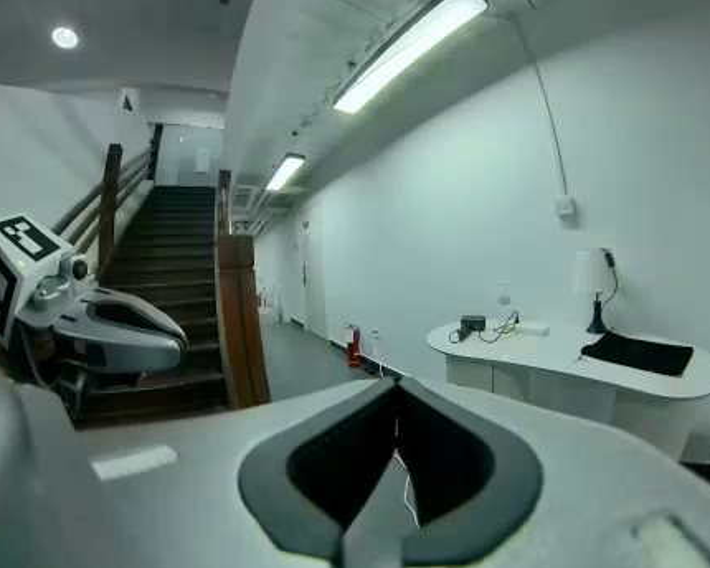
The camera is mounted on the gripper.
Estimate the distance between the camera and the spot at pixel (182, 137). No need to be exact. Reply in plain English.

Its depth is about 305 centimeters.

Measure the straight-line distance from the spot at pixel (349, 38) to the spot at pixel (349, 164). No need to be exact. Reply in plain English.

That's roughly 146 centimeters.

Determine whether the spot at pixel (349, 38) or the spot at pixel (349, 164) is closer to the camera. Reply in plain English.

the spot at pixel (349, 38)

